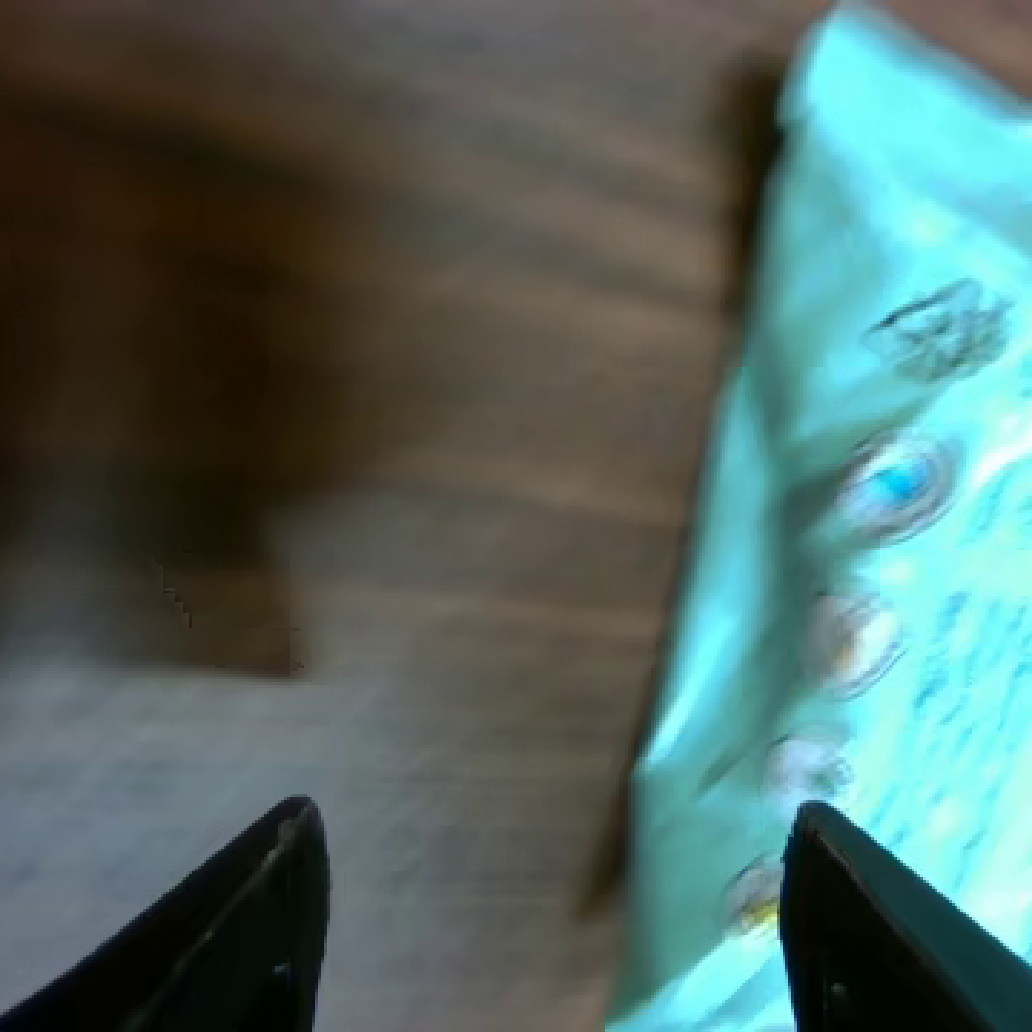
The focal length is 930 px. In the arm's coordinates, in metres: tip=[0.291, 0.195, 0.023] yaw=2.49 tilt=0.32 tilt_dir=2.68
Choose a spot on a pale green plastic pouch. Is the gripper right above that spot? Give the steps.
Pale green plastic pouch: pixel (1021, 414)
Where the gripper would land: (479, 699)
Offset right in the picture ≈ 0.066 m
Offset up in the picture ≈ 0.038 m
Picture right, in the arm's axes = (cos(yaw), sin(yaw)) = (cos(2.49), sin(2.49)) = (-0.795, 0.606)
Picture up, in the arm's axes = (-sin(yaw), cos(yaw)) = (-0.606, -0.795)
Move = offset right · picture right + offset up · picture up = 0.066 · (-0.795, 0.606) + 0.038 · (-0.606, -0.795) = (-0.075, 0.010) m
Target = tip + move = (0.291, 0.195) + (-0.075, 0.010) = (0.216, 0.205) m
Length of the move = √((-0.075)² + 0.010²) = 0.076 m
Lined up (within 0.02 m)? 0.076 ≥ 0.02, so no
